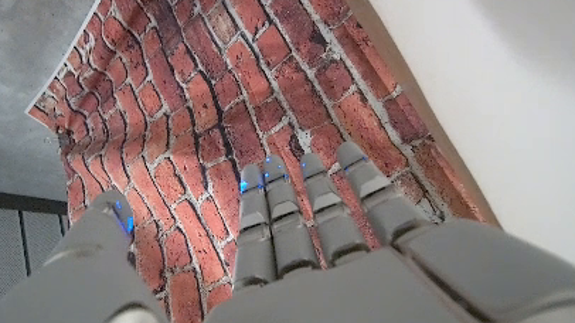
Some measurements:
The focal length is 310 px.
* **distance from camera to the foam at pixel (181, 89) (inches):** 32.3
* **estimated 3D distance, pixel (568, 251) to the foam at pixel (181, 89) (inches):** 30.6
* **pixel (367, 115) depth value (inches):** 23.8
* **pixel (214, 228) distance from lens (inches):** 24.4
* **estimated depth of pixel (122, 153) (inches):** 30.1
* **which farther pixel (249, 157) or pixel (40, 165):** pixel (40, 165)
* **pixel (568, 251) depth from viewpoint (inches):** 11.2
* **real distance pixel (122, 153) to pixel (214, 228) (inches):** 13.4
